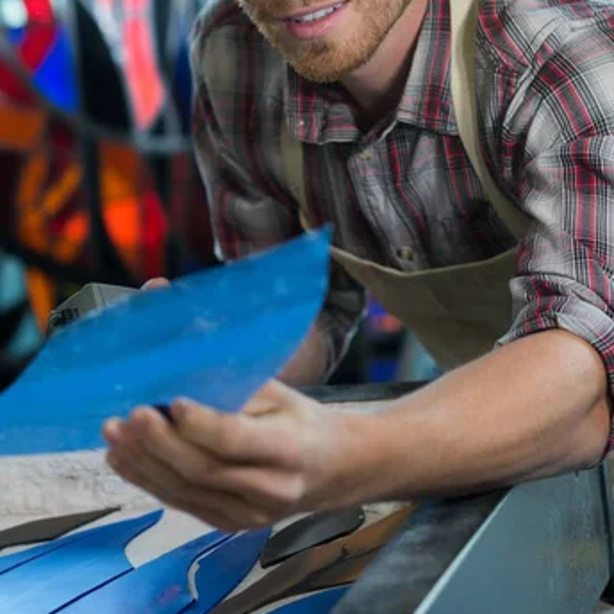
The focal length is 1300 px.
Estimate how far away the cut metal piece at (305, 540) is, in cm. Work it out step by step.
Edges: (260, 555), (364, 511)
Physical size ~ 7.6 cm
Apparent size = sqrt((364 - 260)**2 + (555 - 511)**2) = 113 px
Depth = focal length * physical size / apparent size = 1300 * 7.6 / 113 = 87.4 cm
